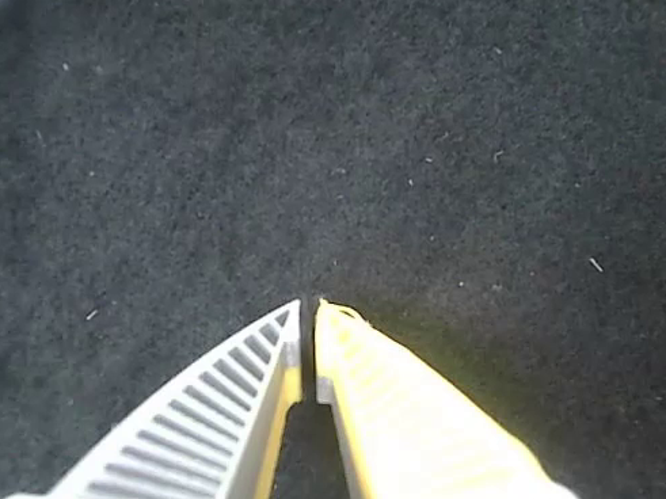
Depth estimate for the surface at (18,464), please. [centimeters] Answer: approximately 13.3 centimeters
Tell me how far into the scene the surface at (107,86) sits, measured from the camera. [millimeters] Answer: approximately 140 millimeters
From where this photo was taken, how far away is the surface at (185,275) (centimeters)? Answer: approximately 13.7 centimeters
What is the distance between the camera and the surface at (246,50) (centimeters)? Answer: approximately 14.2 centimeters
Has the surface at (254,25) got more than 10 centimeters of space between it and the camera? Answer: yes
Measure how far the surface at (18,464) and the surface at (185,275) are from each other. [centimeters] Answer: approximately 5.2 centimeters
